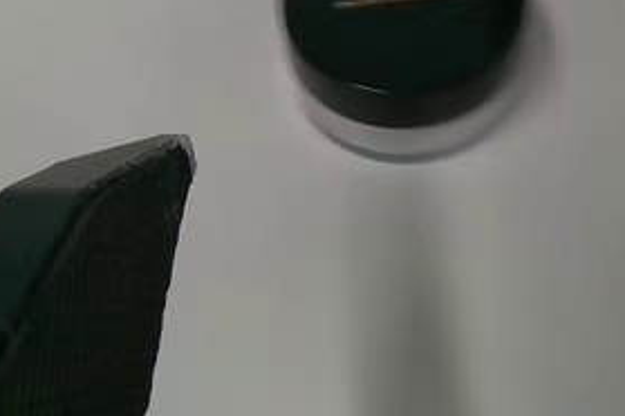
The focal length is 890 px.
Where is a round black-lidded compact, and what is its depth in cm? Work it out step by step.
Location: (404, 3)
Opposite edges: (285, 33), (523, 33)
Apparent span = 523 - 285 = 238 px
True span ~ 4.9 cm
Distance = focal length * true span / apparent span = 890 * 4.9 / 238 = 18.3 cm
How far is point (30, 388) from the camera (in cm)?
6.2
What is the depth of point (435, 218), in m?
0.178
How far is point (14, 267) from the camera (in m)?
0.065
